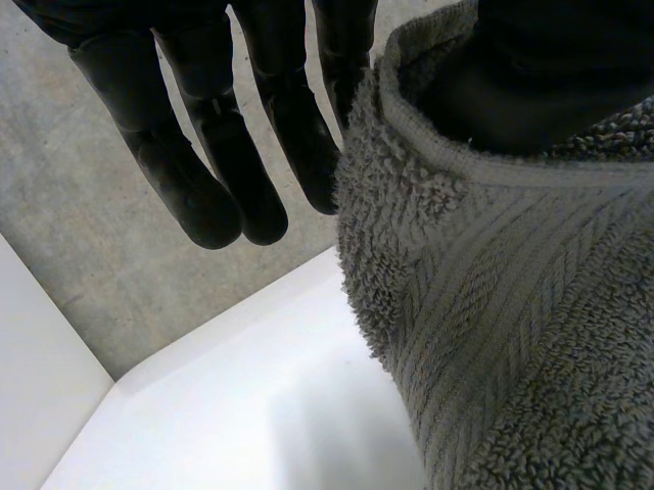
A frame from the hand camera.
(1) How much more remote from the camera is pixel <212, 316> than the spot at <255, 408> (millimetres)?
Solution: 315 millimeters
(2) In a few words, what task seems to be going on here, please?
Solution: Handling a grey towel.
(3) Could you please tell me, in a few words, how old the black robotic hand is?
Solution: Sorry, the photo can't show that.
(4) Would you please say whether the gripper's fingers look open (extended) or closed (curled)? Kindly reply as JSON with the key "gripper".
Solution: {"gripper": "open"}
